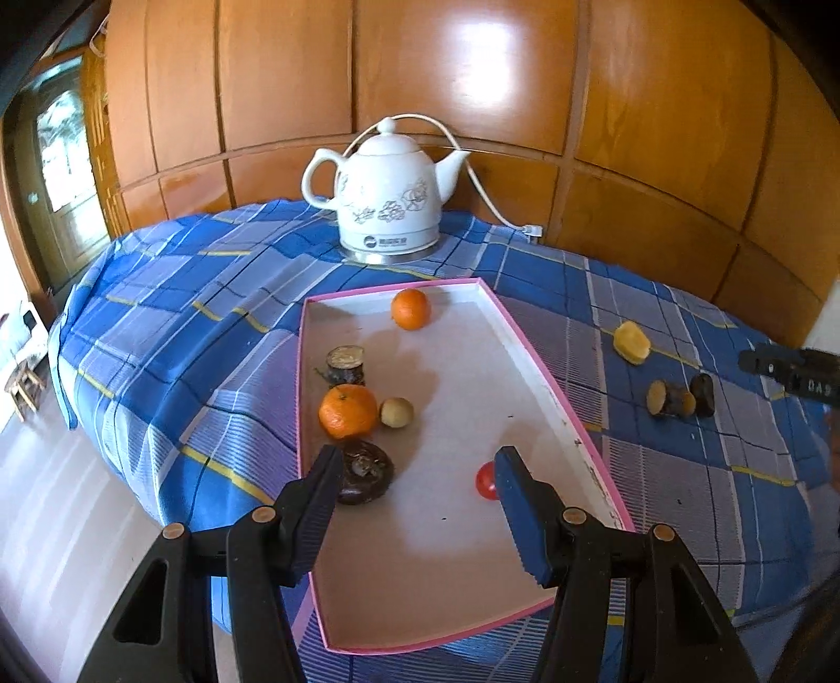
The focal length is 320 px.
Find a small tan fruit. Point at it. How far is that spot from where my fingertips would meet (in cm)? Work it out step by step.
Where the fingertips would meet: at (417, 450), depth ≈ 13.1 cm
Small tan fruit: at (397, 413), depth ≈ 22.1 cm
Forward = object depth - fingertip depth = 22.1 - 13.1 = 9.0 cm
Right of the fingertips ≈ -1.4 cm
Down from the fingertips ≈ -0.3 cm
Straight-line distance = √(forward² + right² + down²) = √(9.0² + (-1.4)² + (-0.3)²) = 9.1 cm
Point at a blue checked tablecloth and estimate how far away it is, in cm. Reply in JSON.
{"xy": [184, 316], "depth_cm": 31.6}
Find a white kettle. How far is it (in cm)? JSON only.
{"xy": [386, 205], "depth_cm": 36.4}
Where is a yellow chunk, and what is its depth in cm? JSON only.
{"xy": [631, 343], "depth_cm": 29.5}
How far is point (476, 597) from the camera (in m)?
0.150
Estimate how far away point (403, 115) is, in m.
0.432
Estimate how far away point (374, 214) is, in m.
0.371
